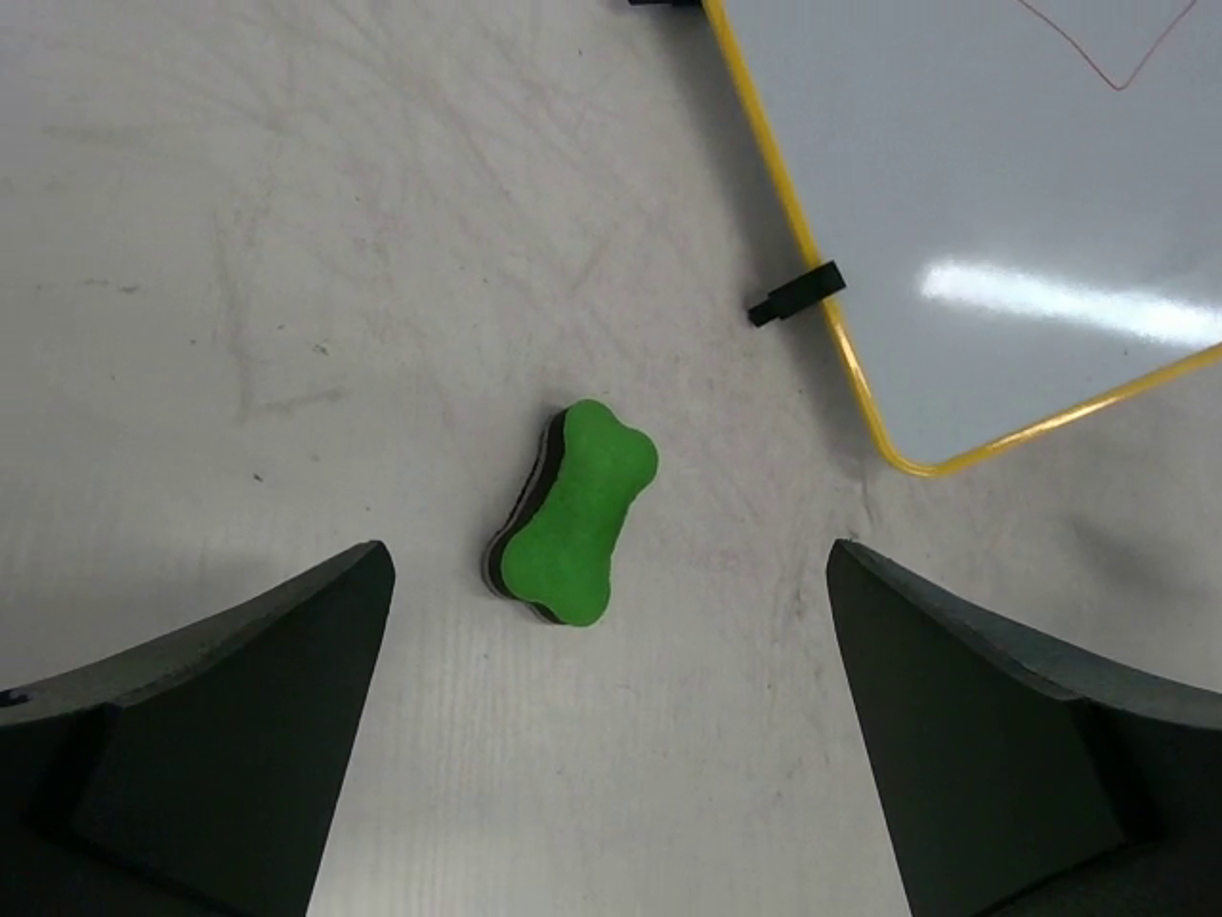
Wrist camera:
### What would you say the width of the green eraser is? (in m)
Approx. 0.035 m

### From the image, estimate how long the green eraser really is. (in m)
Approx. 0.069 m

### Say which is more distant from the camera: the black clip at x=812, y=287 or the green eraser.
The black clip

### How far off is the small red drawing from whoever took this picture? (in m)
Approx. 0.309 m

